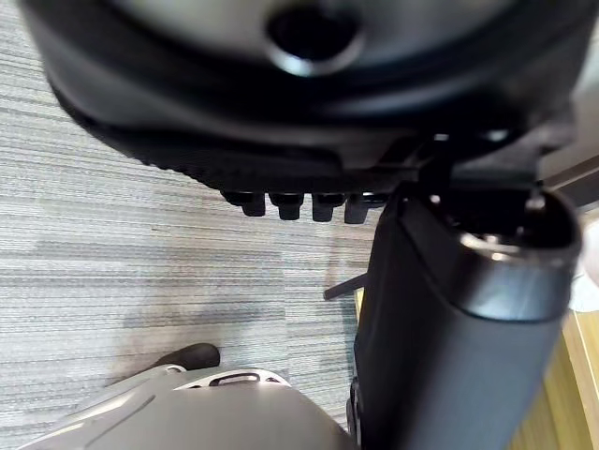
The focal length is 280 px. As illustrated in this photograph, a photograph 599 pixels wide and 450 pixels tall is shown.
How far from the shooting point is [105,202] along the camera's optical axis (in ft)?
1.623

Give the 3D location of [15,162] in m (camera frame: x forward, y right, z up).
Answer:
(0.457, -0.493, 0.129)

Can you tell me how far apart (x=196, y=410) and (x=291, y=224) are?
543mm

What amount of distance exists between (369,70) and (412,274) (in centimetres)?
3.2

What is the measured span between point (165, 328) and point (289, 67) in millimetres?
536

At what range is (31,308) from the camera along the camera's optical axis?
0.423 metres

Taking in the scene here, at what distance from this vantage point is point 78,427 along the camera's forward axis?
82 millimetres

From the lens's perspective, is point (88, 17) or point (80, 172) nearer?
point (88, 17)

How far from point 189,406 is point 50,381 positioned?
0.503m

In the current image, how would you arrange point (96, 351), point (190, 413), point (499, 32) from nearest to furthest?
1. point (499, 32)
2. point (190, 413)
3. point (96, 351)

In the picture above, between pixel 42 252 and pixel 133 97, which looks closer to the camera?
pixel 133 97

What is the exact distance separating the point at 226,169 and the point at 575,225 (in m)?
0.064

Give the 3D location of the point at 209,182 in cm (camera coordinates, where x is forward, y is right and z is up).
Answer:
(7.3, -2.6, 1.5)

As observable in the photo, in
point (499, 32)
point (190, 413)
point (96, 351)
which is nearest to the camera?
point (499, 32)

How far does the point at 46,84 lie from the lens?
1.654 feet

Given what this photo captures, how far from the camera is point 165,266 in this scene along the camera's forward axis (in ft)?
1.657

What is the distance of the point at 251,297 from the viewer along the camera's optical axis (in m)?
0.548

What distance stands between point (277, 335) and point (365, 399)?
520 mm

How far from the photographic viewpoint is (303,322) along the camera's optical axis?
0.576m

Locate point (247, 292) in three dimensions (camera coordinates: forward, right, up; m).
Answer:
(0.548, -0.124, -0.103)

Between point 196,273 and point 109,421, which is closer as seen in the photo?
point 109,421

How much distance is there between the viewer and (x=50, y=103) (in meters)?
0.499

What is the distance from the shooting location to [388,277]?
0.170ft
